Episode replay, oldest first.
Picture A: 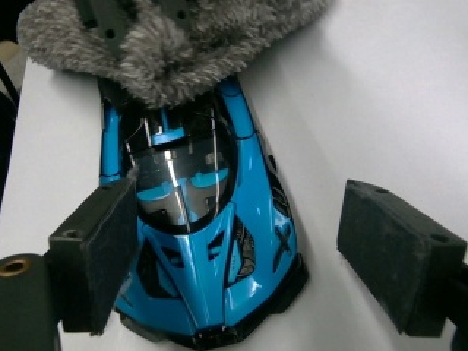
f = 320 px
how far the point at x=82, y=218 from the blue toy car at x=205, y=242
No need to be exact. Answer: 4 centimeters
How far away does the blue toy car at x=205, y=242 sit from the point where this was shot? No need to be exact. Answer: Roughly 10 centimeters from the viewpoint.
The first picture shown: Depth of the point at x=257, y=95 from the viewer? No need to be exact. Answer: About 16 centimeters from the camera.
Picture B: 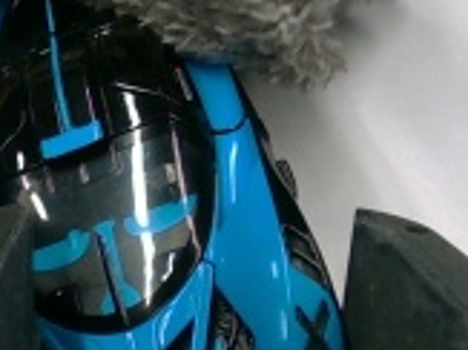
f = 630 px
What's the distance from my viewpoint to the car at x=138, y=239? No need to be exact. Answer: Looks like 9 centimeters.
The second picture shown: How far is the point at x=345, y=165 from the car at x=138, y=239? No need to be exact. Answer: Around 8 centimeters, point to point.
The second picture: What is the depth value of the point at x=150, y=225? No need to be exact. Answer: I'd estimate 9 centimeters.
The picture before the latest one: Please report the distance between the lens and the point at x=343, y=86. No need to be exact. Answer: The depth is 16 centimeters.
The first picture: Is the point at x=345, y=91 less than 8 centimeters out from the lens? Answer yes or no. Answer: no
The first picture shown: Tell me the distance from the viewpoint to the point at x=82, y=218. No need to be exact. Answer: 6 centimeters.
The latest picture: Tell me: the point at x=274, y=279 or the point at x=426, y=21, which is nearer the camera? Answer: That's the point at x=274, y=279.
